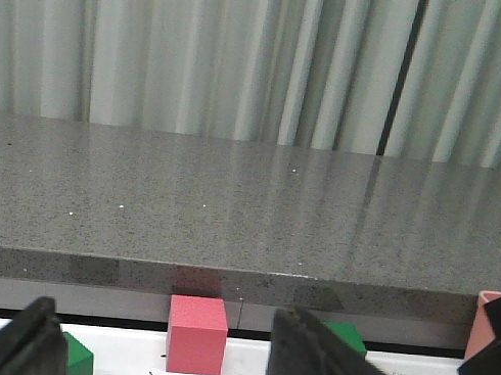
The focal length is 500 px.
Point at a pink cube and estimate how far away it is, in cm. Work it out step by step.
Pixel: (198, 319)
Edge pixels: (193, 373), (200, 297)
Size in pixels = √((200 − 193)² + (373 − 297)²) = 76 px
True size ≈ 8.2 cm
Distance = focal length × true size ÷ size in pixels = 500 × 8.2 ÷ 76 = 53.9 cm
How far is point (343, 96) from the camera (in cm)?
113.9
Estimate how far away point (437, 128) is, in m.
1.176
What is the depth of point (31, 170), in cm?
80.4
